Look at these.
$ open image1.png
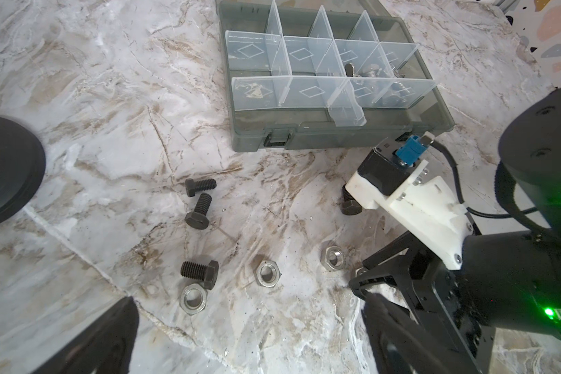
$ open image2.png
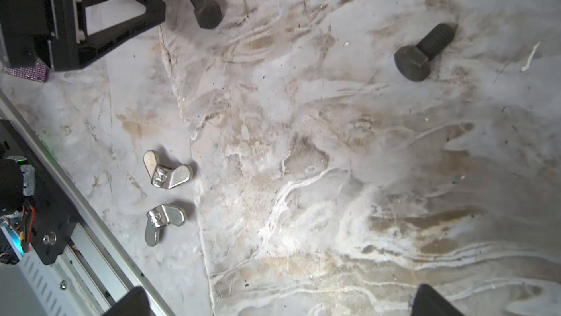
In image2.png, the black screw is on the right.
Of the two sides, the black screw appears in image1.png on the left.
